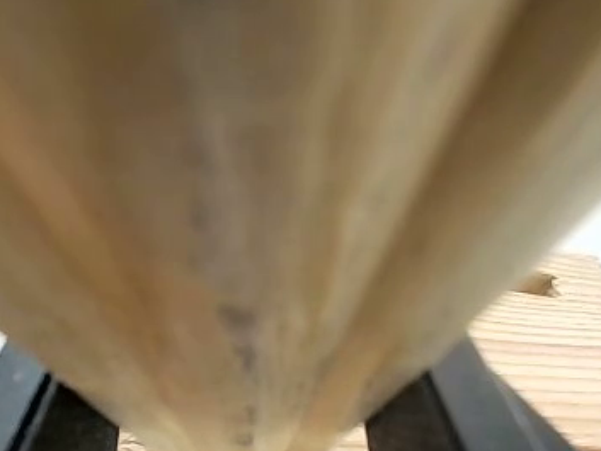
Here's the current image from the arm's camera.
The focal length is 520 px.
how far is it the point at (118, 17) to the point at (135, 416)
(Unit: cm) 5.6
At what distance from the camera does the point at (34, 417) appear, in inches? 2.3
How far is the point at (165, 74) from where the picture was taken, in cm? 3.5
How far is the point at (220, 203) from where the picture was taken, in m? 0.042
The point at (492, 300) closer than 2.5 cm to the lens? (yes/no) No.
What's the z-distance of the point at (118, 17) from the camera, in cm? 3.3
